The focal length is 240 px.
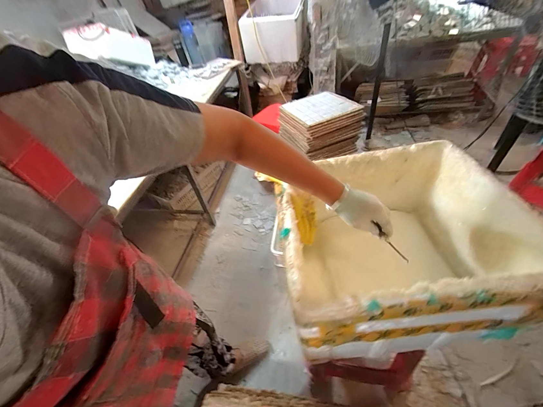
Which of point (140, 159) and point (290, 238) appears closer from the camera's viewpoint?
point (140, 159)

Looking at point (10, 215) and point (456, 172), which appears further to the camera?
point (456, 172)

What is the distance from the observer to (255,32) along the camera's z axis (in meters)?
1.873

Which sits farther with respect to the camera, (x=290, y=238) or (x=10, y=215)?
(x=290, y=238)

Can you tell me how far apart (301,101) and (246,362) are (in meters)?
1.318

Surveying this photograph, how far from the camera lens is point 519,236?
1.505 ft

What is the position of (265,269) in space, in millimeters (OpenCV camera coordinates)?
(-35, 368, 1322)

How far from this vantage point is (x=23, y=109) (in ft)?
0.519

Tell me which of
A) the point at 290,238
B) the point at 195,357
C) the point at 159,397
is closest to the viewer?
the point at 290,238

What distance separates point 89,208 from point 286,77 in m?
2.209

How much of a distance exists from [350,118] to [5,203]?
4.187 feet

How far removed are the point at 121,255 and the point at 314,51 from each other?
2217 millimetres

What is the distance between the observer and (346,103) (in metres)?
1.279

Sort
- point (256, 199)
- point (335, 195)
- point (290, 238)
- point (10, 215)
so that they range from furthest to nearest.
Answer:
point (256, 199)
point (290, 238)
point (335, 195)
point (10, 215)

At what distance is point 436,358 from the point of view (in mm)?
974

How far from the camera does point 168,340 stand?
565 millimetres

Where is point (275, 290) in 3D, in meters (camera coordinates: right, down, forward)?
(0.019, 0.448, 1.226)

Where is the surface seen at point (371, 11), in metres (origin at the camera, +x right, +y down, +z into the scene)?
(0.634, -1.216, 1.510)

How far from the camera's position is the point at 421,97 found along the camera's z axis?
203.1cm

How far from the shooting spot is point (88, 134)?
190 millimetres

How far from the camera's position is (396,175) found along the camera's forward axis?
0.654m

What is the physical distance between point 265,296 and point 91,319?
106.7 centimetres

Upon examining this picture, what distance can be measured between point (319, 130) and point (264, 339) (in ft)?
3.301
